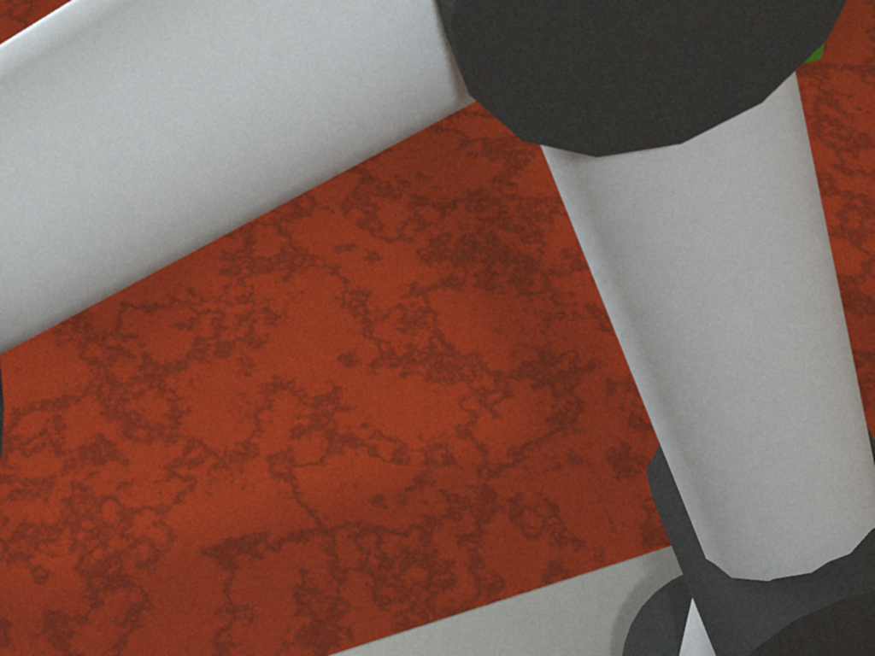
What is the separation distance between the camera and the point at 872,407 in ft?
5.43

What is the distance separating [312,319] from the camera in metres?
1.74

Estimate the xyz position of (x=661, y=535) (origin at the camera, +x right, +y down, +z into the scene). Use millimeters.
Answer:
(220, 204, 1551)

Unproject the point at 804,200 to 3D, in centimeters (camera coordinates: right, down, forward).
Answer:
(10.2, -3.6, 44.2)

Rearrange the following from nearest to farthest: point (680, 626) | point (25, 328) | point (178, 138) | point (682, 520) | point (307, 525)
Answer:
point (178, 138) < point (25, 328) < point (682, 520) < point (680, 626) < point (307, 525)

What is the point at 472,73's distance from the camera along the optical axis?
1.127 ft

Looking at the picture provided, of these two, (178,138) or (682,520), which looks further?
(682,520)

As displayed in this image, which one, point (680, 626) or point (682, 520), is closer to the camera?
point (682, 520)

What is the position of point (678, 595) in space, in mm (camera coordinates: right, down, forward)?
(113, 125, 741)

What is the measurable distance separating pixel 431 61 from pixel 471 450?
126.9 cm

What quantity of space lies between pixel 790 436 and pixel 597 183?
138 millimetres

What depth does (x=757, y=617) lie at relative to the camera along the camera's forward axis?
0.59 meters

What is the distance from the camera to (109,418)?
5.406 feet

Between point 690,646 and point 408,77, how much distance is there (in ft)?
1.29

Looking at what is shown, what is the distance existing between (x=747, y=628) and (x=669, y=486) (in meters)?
0.07

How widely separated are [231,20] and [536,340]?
1.36m

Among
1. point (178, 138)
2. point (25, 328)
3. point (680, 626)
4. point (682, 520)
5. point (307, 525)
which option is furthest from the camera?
point (307, 525)

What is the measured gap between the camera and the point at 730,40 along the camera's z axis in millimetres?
355

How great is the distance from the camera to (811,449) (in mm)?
521

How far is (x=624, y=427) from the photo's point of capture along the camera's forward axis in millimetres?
1639

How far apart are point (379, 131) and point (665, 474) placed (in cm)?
30.3

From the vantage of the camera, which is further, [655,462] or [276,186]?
[655,462]

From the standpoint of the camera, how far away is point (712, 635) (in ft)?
2.02
